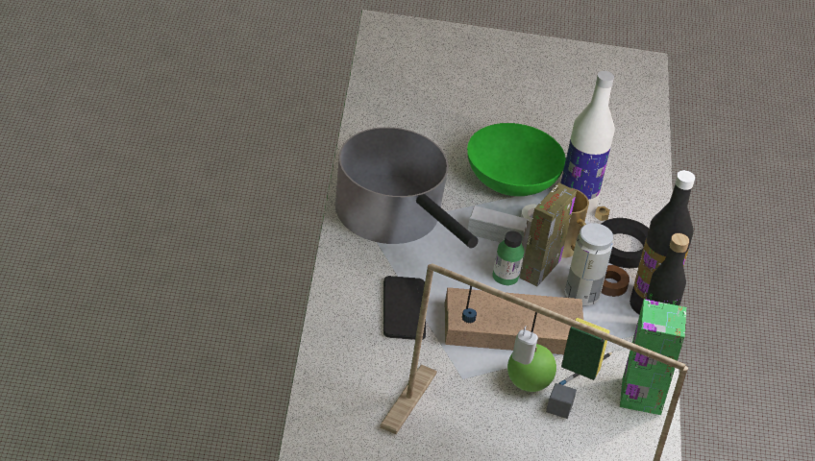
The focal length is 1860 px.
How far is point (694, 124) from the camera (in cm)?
506.7
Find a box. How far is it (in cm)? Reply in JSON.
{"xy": [548, 234], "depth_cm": 325.5}
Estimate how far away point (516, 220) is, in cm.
340.6
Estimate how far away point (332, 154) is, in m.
4.79
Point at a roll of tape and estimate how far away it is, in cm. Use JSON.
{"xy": [618, 285], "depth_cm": 333.7}
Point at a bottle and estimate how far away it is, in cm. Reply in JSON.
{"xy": [508, 259], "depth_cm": 329.1}
